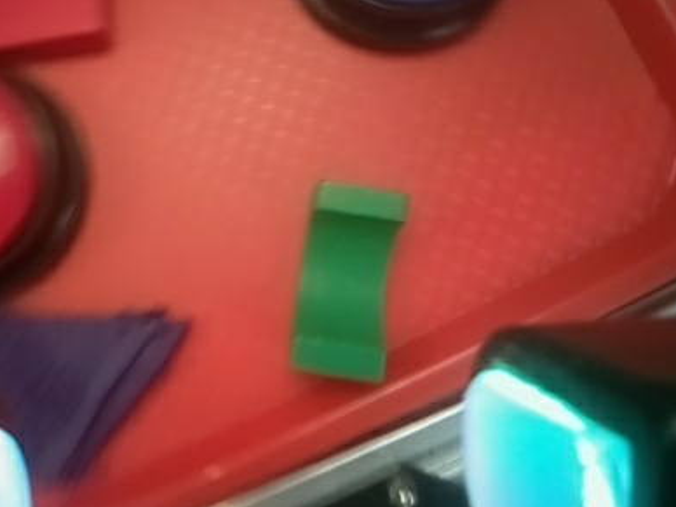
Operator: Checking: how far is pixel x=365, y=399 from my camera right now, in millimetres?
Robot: Somewhere near 204 millimetres.
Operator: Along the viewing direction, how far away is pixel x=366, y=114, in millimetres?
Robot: The depth is 222 millimetres.
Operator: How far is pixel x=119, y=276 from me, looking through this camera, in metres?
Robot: It's about 0.208 metres away.
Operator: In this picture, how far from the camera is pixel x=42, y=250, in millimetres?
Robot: Approximately 193 millimetres.
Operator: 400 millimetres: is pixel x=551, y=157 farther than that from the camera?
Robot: No
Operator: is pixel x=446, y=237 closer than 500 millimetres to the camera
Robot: Yes
